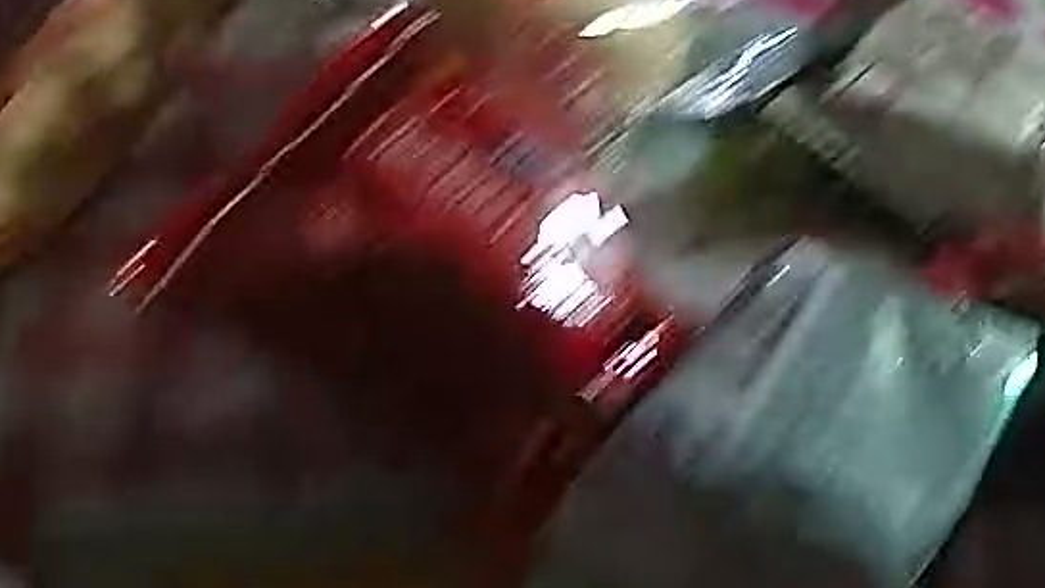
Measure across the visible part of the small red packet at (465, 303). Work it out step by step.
Real size: about 7.3 cm
Endpoints: (259, 142), (616, 422)
Size in pixels = sqrt((616 - 259)^2 + (422 - 142)^2) = 454 px
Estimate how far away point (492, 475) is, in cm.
18.3
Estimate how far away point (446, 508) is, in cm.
19.3
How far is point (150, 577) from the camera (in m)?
0.186
